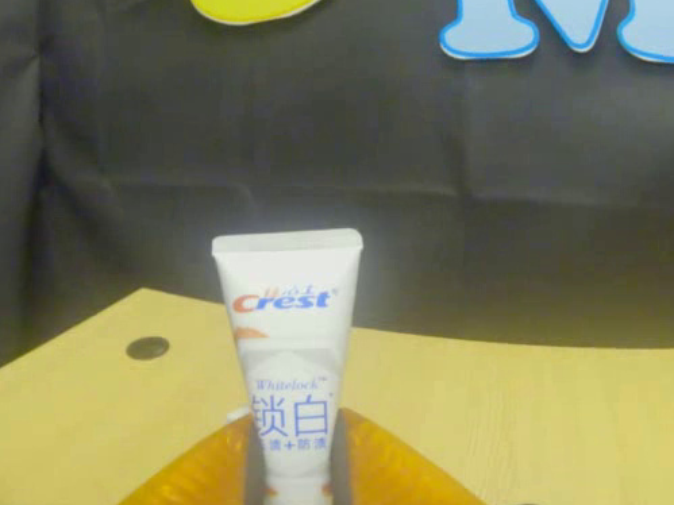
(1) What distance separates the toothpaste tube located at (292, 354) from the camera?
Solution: 11.1 cm
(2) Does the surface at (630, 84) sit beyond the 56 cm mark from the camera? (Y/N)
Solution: N
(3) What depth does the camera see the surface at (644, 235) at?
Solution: 41.0 cm
